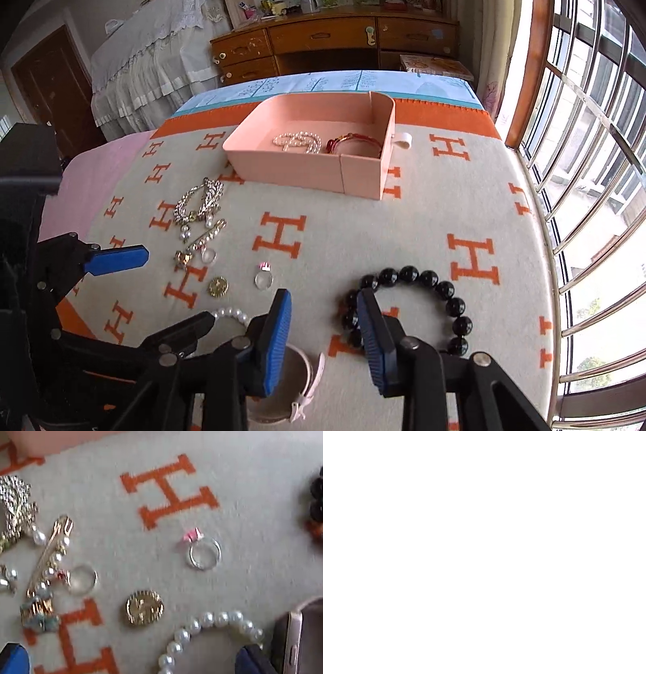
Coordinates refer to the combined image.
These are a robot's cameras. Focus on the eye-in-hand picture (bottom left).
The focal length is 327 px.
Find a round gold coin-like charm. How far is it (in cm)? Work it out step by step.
Pixel: (145, 609)
Edges: (120, 608), (163, 608)
Size in the image = 163 - 120 = 43 px
Real size: about 2.3 cm
Distance = focal length * real size / size in the image = 327 * 2.3 / 43 = 17.5 cm
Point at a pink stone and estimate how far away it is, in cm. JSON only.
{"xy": [202, 552], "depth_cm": 17.5}
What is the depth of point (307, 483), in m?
0.180
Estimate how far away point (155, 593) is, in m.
0.170
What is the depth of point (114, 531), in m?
0.188
